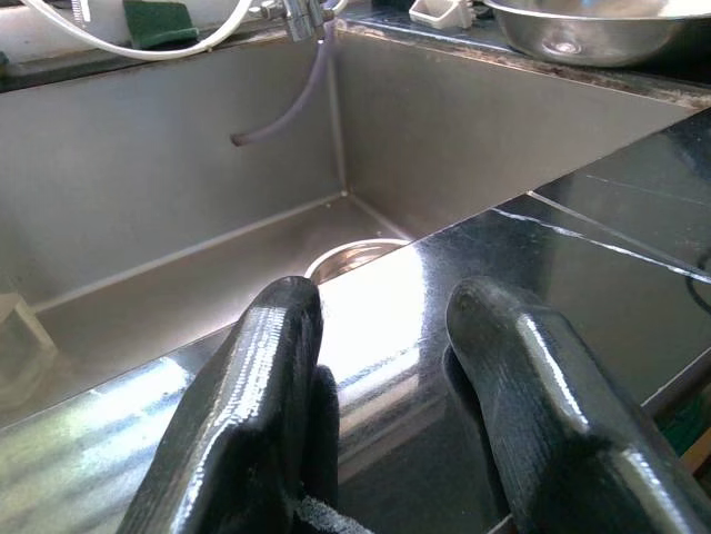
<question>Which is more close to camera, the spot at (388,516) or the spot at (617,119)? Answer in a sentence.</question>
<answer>It looks like the spot at (388,516) is nearer.</answer>
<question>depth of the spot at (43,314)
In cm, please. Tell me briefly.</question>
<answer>Approximately 49.7 cm.</answer>
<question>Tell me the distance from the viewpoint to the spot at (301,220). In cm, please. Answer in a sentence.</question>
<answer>It's 61.3 cm away.</answer>
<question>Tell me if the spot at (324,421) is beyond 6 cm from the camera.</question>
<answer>yes</answer>
